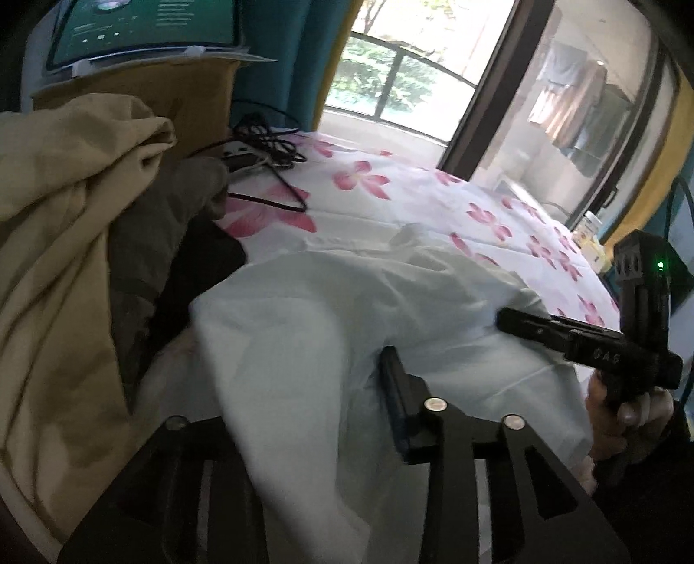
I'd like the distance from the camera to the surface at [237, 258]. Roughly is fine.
Somewhere near 173 mm.
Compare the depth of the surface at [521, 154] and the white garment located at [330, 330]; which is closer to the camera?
That would be the white garment located at [330, 330].
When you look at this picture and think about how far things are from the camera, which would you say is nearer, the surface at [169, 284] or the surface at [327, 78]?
The surface at [169, 284] is nearer the lens.
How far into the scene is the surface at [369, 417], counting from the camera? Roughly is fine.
The depth is 114 mm.
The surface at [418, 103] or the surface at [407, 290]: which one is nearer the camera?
Should be the surface at [407, 290].
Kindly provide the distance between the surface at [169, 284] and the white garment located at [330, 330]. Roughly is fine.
The distance is about 87 mm.
